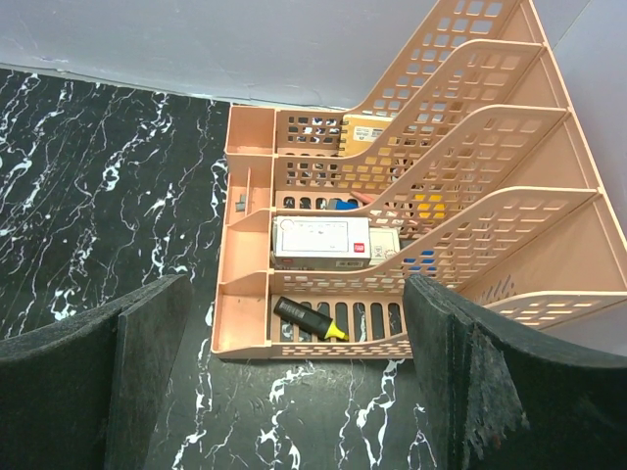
<question>How far forward must the end effector still travel before its fingertips come level with the rack near (480, 168)?</question>
<answer>Still 223 millimeters.</answer>
<question>Checking alignment with the rack near (480, 168): does the arm go left or right?</question>
<answer>Right, no doubt.</answer>
